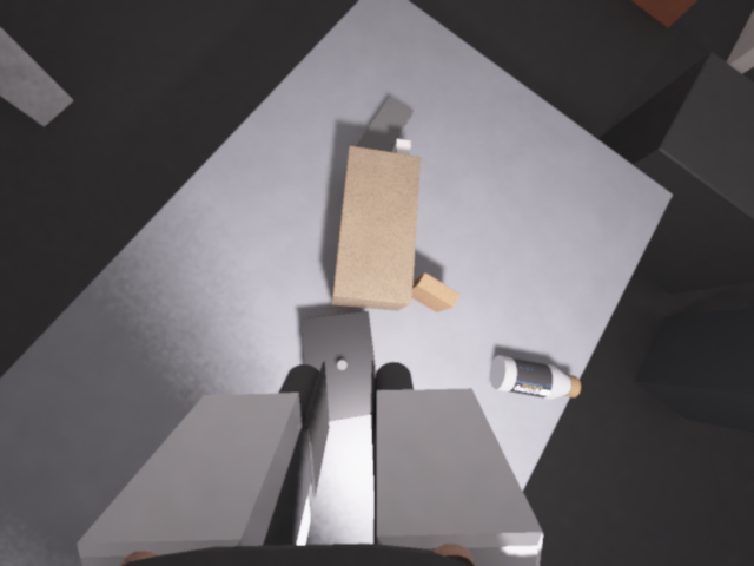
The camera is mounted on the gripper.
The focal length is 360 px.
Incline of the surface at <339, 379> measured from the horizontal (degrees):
0
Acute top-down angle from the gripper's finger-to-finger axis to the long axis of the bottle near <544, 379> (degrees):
12
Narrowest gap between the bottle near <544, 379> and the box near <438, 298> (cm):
10.1
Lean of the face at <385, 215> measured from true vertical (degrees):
90
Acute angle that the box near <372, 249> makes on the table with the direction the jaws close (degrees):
84
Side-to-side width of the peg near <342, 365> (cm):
1.2
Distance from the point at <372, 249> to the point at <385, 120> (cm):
23.7
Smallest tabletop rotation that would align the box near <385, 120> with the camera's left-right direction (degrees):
60
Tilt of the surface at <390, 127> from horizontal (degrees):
0
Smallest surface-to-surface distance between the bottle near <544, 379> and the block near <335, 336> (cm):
16.0
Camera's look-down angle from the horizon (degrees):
77
